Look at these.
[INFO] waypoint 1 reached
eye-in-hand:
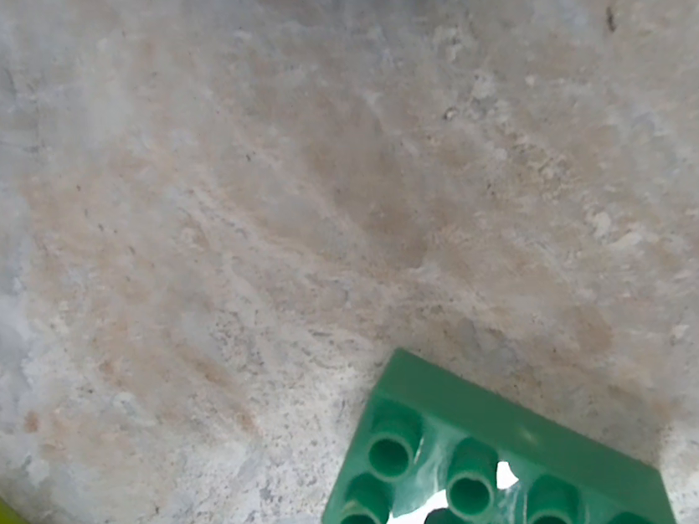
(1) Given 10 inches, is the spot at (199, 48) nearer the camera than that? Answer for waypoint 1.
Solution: yes
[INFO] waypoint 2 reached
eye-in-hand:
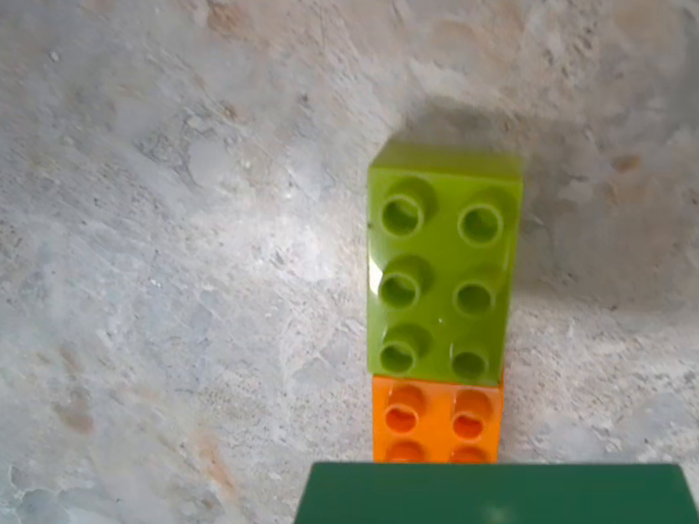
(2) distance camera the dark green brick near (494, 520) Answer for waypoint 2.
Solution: 3 inches, roughly.
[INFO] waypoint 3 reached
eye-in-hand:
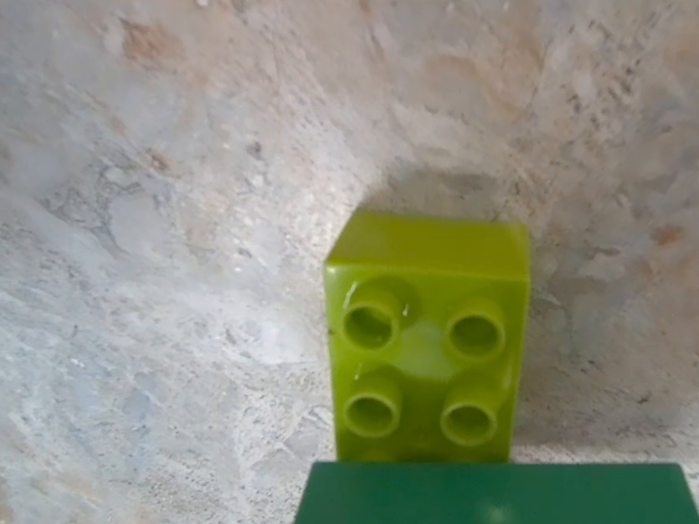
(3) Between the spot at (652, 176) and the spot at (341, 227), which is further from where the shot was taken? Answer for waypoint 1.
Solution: It's the spot at (341, 227).
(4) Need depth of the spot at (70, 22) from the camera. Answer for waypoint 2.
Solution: About 6 inches from the camera.
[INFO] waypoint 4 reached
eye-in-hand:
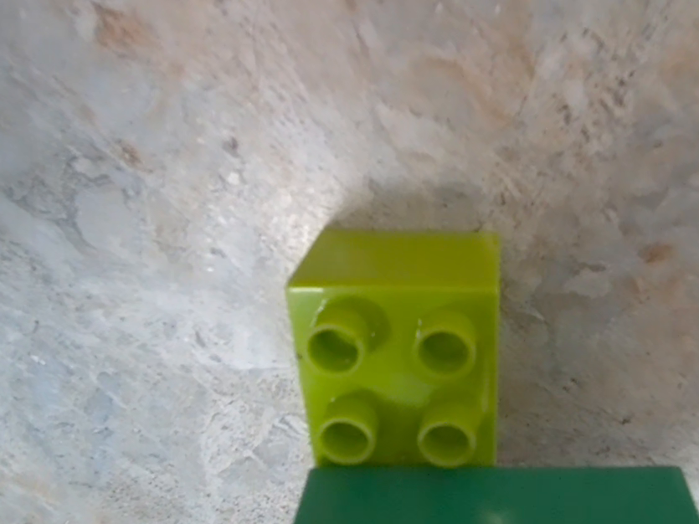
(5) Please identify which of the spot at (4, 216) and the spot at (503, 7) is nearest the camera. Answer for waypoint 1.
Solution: Pretty sure it's the spot at (503, 7).
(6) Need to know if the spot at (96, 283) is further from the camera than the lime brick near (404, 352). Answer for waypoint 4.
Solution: yes
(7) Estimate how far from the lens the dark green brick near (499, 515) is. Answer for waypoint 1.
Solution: 4 inches, roughly.
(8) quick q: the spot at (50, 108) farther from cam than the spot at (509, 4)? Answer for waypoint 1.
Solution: yes
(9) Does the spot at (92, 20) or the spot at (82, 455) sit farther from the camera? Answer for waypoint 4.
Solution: The spot at (82, 455).
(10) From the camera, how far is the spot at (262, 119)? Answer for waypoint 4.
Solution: Around 4 inches.
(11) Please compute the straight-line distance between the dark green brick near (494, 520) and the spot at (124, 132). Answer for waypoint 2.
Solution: Looks like 5 inches.
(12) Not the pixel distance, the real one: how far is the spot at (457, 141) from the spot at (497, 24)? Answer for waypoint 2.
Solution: It comes to 1 inch.
